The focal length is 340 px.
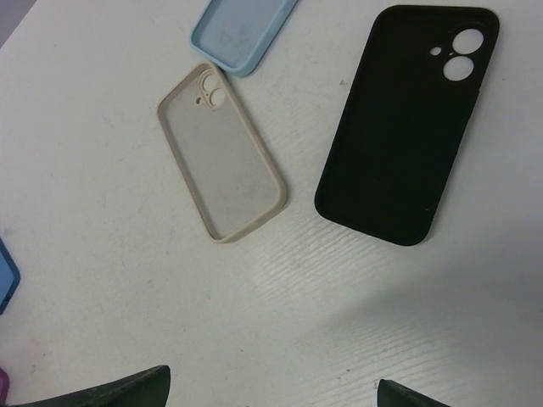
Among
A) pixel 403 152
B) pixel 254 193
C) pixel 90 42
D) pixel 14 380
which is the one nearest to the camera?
pixel 403 152

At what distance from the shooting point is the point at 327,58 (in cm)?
22.0

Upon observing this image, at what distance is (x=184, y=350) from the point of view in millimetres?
298

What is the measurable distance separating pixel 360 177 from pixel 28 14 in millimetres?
404

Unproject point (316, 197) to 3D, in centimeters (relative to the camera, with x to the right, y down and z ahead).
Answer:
(3.1, -0.3, 21.8)

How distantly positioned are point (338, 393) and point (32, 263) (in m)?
0.383

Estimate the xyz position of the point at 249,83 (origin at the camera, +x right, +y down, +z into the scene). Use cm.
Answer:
(-1.5, -8.9, 24.9)

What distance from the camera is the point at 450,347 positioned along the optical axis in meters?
0.199

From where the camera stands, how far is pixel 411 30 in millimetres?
191

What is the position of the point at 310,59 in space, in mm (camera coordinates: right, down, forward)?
(27, -97, 226)

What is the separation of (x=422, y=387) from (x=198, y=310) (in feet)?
0.584

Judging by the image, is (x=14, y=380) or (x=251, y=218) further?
(x=14, y=380)

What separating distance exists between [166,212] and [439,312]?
0.224 metres

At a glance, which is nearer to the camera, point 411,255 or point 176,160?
point 411,255

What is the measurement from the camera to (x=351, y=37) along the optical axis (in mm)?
212

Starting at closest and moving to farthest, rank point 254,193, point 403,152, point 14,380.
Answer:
point 403,152, point 254,193, point 14,380

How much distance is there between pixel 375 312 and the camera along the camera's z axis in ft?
0.715

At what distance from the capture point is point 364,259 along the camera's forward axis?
21.9 cm

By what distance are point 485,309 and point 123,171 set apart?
1.005 ft

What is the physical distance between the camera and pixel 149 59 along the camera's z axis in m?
0.291

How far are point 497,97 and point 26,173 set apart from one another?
1.523 feet

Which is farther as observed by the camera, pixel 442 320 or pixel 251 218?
pixel 251 218

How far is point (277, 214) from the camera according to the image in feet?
0.807
